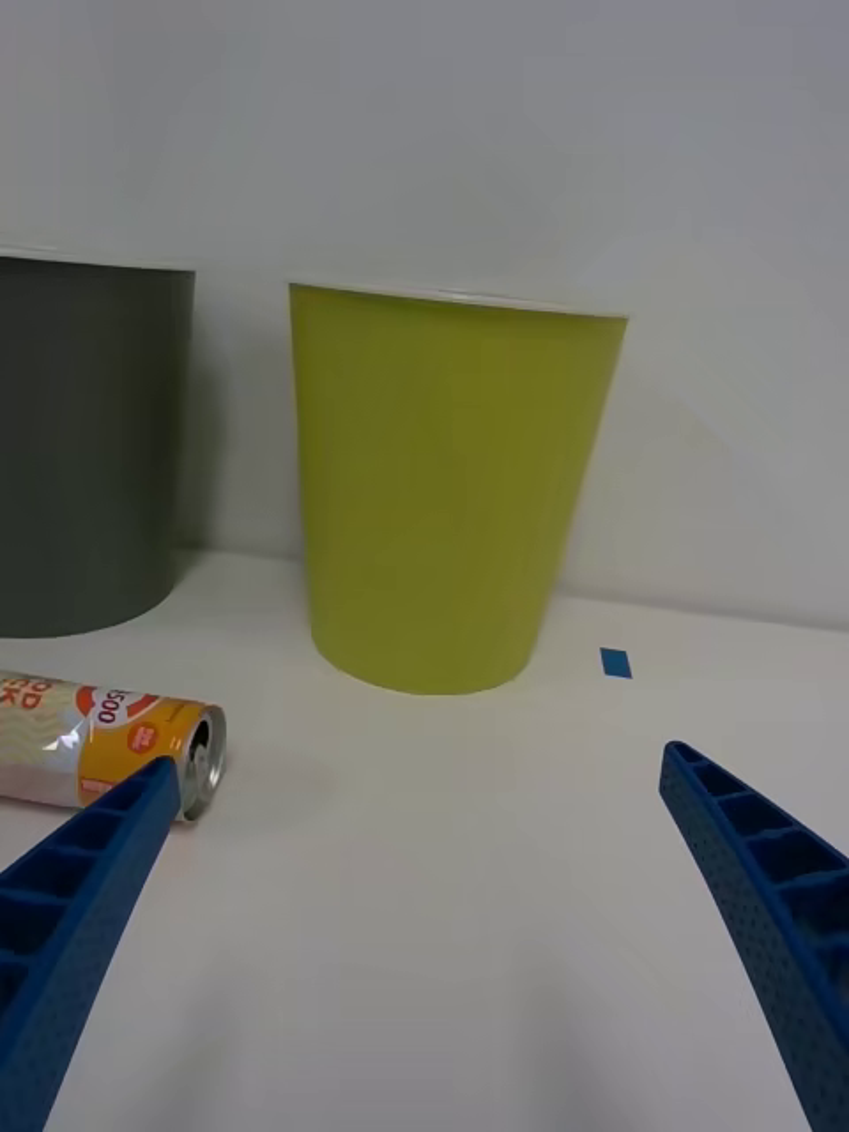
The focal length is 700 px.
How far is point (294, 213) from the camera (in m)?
0.486
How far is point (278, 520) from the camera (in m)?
0.587
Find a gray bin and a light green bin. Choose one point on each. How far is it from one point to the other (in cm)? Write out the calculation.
Gray bin: pixel (92, 386), depth ≈ 39.1 cm
Light green bin: pixel (441, 485), depth ≈ 36.9 cm
Difference across the image ≈ 20.6 cm
Depth difference = 39.1 - 36.9 = 2.2 cm
Total distance = √(difference across the image² + depth difference²) = √(20.6² + 2.2²) = 20.7 cm
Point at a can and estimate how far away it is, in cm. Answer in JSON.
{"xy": [45, 740], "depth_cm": 29.3}
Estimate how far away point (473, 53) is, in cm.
43.7
